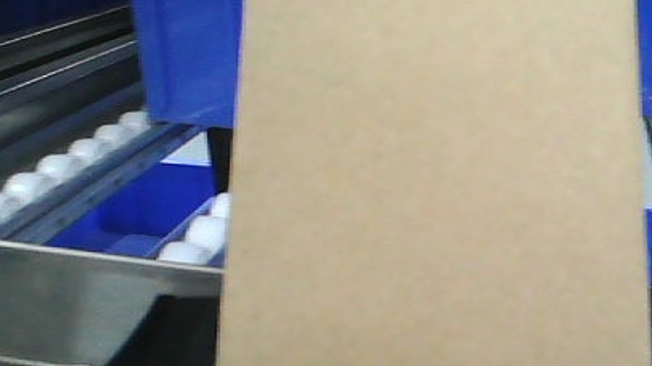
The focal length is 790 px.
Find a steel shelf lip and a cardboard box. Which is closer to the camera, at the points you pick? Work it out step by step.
Steel shelf lip: pixel (42, 307), depth ~ 44.1 cm
Cardboard box: pixel (434, 172), depth ~ 9.1 cm
Depths: 9.1 < 44.1
Closer: cardboard box
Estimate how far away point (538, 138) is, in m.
0.090
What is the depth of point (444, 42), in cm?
9.4
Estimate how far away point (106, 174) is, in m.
0.643
